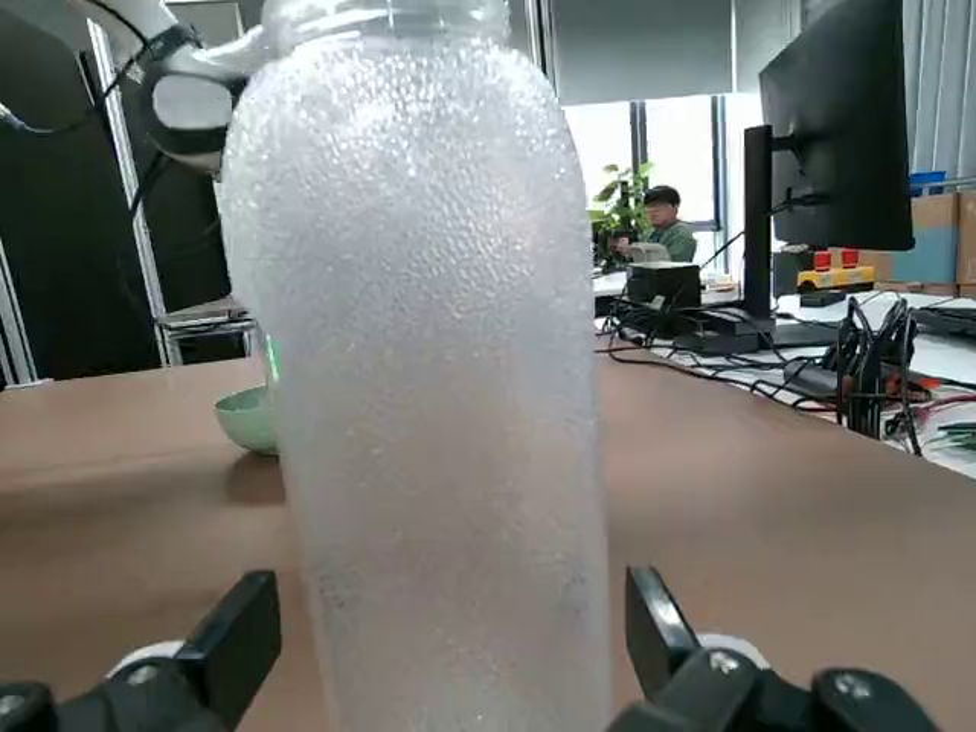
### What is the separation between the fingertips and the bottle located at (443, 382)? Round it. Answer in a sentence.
The gap from the gripper tips to the bottle located at (443, 382) is around 6 centimetres.

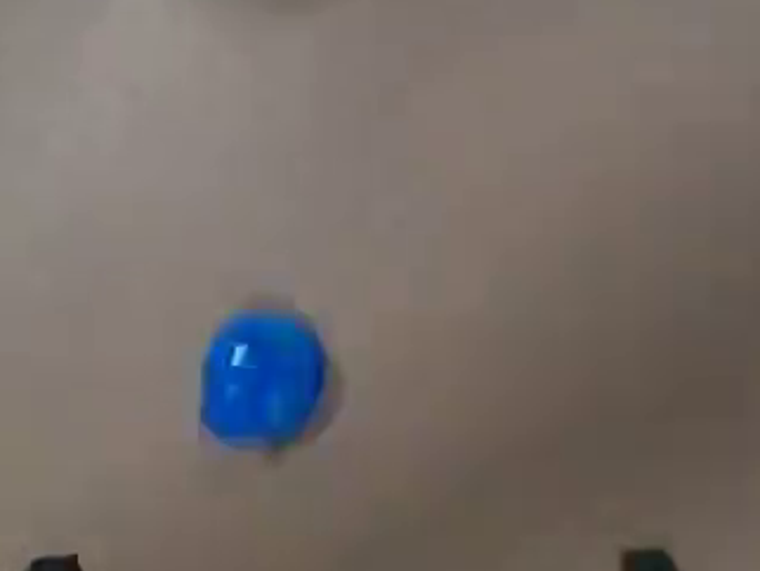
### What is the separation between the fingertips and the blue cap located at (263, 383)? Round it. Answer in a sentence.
The gap from the gripper tips to the blue cap located at (263, 383) is around 29 centimetres.

